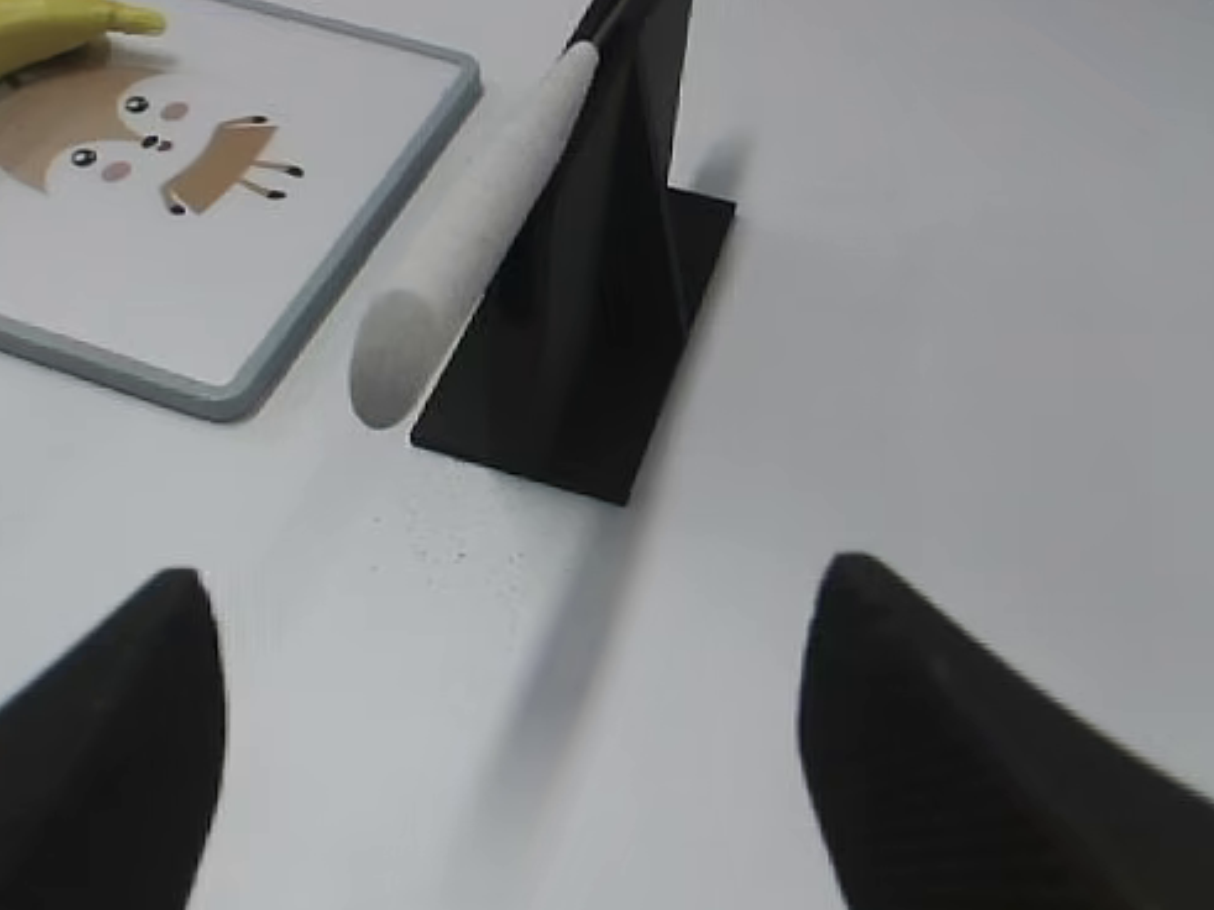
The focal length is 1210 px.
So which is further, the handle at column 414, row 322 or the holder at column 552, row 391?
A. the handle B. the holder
B
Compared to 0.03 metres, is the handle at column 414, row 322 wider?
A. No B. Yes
A
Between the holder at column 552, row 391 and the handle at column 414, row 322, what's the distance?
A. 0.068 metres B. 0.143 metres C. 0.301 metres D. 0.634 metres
B
